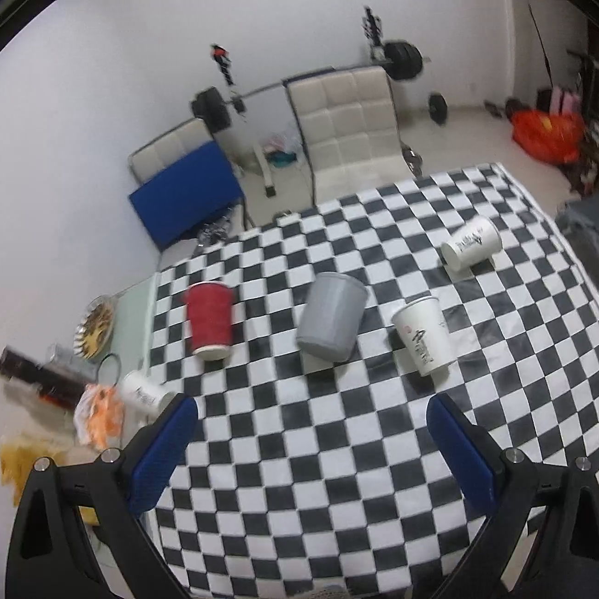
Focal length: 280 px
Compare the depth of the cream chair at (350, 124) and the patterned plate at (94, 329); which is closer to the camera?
The patterned plate is nearer the lens.
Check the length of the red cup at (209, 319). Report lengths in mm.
126mm, roughly.
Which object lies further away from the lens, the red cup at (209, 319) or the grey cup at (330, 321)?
The red cup is more distant.
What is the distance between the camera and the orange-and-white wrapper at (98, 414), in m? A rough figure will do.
Somewhere near 0.41m.
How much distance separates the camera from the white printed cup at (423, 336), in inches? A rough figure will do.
13in.
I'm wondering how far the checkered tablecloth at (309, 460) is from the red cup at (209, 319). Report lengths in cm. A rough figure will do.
26cm
